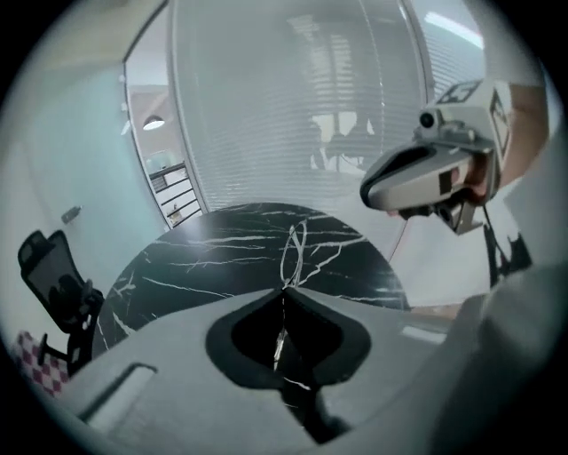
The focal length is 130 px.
What depth would a depth sensor at the camera report for the spot at column 338, row 239? Use mm.
347
Find the distance between the black marble table at column 195, row 261 and the camera. Use mm.
317
How much distance separates the camera from the spot at column 262, row 286? Use mm.
252
How far from the camera would you say the spot at column 203, row 129 is? Use mm.
526
Compute the depth of the spot at column 243, row 103 in camera coordinates. Use mm.
423
Which one is farther, camera-wise: the spot at column 178, row 264 or the spot at column 312, row 179?
spot at column 312, row 179
